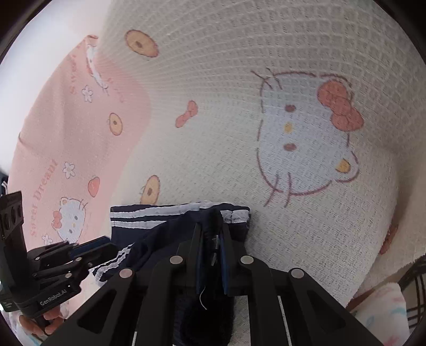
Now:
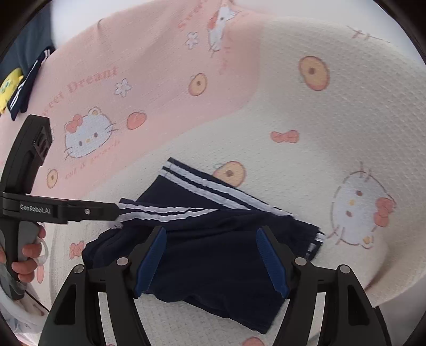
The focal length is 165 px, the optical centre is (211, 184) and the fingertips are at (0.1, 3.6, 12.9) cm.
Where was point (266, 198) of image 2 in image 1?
[178, 197]
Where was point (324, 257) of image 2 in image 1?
[272, 235]
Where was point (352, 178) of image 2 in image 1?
[266, 98]
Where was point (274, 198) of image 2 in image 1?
[185, 193]
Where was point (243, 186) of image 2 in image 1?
[159, 198]
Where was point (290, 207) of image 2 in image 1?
[203, 192]
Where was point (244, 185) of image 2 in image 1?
[160, 197]
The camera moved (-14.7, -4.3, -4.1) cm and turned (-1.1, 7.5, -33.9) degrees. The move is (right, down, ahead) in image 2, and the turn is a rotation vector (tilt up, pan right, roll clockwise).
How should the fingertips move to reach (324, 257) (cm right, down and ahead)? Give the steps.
Same point in image 1: (272, 235)
Lens distortion: too large to triangulate
Depth by eye ~ 17.7 cm
Right of the camera ~ 16.2 cm
Down from the camera ~ 10.4 cm
Offset = (right, down, depth) - fingertips = (16.2, 10.4, 17.7) - (0.1, 3.6, 12.9) = (16.1, 6.8, 4.8) cm
Would closing now pinch that exact spot? no
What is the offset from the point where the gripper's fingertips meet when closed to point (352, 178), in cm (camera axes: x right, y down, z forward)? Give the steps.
Same point in image 1: (266, 98)
Lens distortion: too large to triangulate
Depth by eye ~ 18.9 cm
Right of the camera ~ 22.5 cm
Down from the camera ~ -1.0 cm
Offset = (right, down, depth) - fingertips = (22.5, -1.0, 18.9) - (0.1, 3.6, 12.9) = (22.4, -4.6, 6.0) cm
Would closing now pinch that exact spot? no
